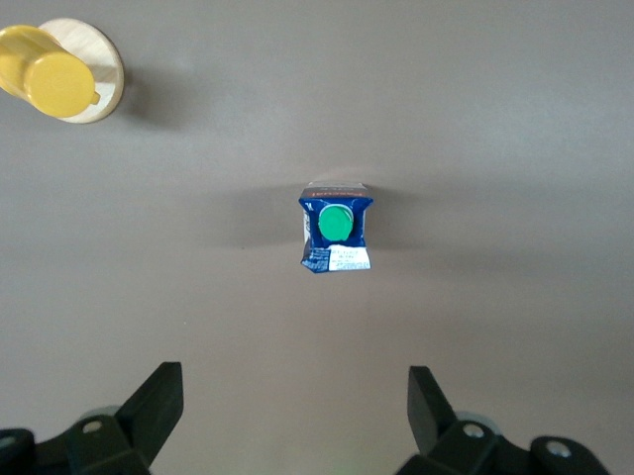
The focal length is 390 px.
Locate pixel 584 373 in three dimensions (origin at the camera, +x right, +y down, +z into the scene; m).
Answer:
(0.420, 0.209, 0.603)

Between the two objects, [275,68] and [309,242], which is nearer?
[309,242]

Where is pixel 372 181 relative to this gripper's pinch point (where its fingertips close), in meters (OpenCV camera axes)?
(0.085, -0.147, 0.379)

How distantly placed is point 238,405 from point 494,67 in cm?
63.5

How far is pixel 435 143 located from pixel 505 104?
0.346ft

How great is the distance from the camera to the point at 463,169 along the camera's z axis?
1.759 feet

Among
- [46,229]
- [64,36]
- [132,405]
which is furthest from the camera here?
[46,229]

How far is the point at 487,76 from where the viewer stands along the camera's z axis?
0.51 metres

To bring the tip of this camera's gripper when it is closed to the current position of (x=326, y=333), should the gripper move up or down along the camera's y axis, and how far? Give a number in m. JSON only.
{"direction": "down", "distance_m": 0.082}

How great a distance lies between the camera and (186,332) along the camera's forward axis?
0.60 m

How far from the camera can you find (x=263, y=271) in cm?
57.9

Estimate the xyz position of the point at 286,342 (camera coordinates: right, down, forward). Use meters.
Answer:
(-0.052, 0.159, 0.605)

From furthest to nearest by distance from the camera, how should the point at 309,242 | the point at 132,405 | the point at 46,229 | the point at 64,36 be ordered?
1. the point at 46,229
2. the point at 64,36
3. the point at 309,242
4. the point at 132,405

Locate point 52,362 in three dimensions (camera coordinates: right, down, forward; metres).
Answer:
(-0.440, 0.199, 0.625)

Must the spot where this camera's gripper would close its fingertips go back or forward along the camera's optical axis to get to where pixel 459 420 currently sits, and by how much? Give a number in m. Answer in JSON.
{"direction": "back", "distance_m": 0.049}

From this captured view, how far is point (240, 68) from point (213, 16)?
0.07 m

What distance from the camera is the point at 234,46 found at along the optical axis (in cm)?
50.7

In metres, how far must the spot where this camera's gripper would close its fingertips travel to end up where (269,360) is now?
0.47

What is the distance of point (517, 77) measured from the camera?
0.51 m

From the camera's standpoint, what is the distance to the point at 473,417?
62.6 centimetres

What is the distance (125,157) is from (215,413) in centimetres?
43.0

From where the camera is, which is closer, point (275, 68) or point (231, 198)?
point (275, 68)

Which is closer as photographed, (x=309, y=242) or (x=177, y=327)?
(x=309, y=242)

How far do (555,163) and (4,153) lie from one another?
782 mm

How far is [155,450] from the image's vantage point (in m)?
0.13

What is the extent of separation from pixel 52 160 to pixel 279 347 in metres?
0.43

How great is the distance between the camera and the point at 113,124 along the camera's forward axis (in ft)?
1.75
